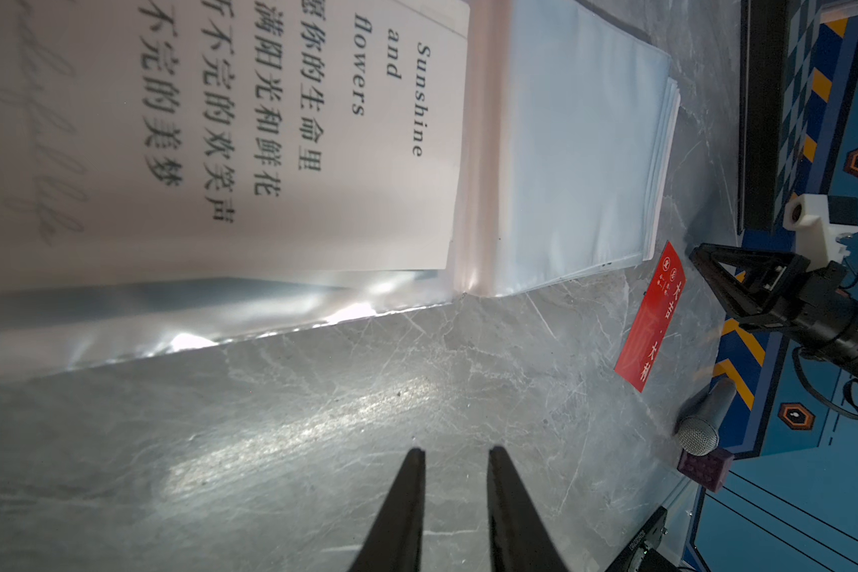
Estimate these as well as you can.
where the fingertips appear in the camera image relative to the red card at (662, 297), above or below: below
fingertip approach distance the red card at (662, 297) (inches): 10.5
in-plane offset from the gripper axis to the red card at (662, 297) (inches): right by 9.0; down by 4.1
